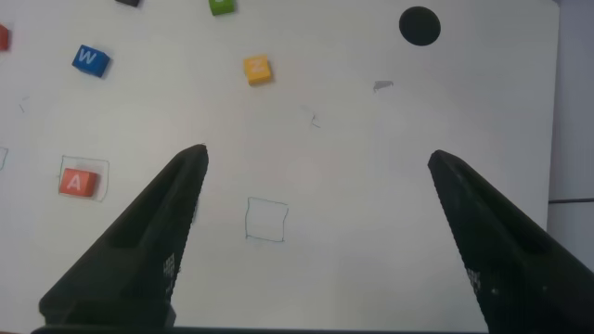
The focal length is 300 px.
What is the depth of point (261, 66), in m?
0.38
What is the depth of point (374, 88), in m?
0.40
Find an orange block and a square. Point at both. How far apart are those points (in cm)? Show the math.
Orange block: at (79, 180), depth: about 34.9 cm
Square: at (266, 212), depth: about 37.2 cm
Gap across the image: about 22.1 cm
Depth gap = 37.2 - 34.9 = 2.3 cm
Distance = sqrt(gap across the image^2 + depth gap^2) = sqrt(22.1^2 + 2.3^2) = 22.2 cm
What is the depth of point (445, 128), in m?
0.40
